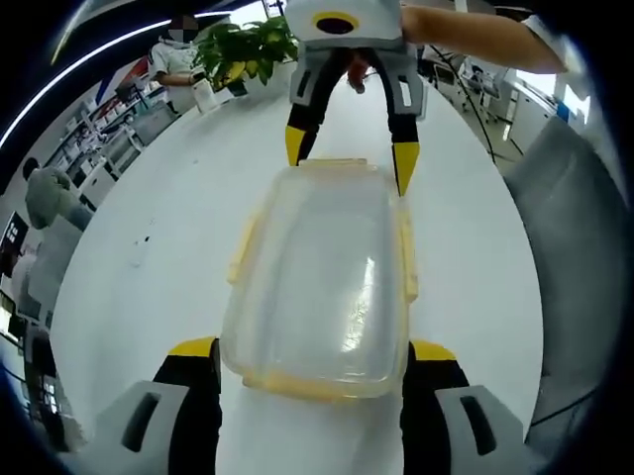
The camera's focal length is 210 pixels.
Estimate the camera's range to the white desk at (168, 229). Report lengths in cm. Reply in plain English.
I'd say 28.5 centimetres.
How far is the spot at (150, 157) from me, looking through this camera, in cm? Reply in plain English.
Around 54.5 centimetres.
Measure how far the spot at (150, 157) and the spot at (399, 404) are from each other. Report lengths in cm. Reply in plain English.
Roughly 91.1 centimetres.
depth from camera for the spot at (399, 404)
Report lengths in cm. Reply in plain English.
12.4 centimetres.
Give the depth of the spot at (193, 158) relative to the camera. Report lengths in cm. Reply in plain English.
It's 40.7 centimetres away.
How distant is the white desk at (168, 229) from the spot at (209, 264), in cm? Reply in plain English.
About 13.5 centimetres.
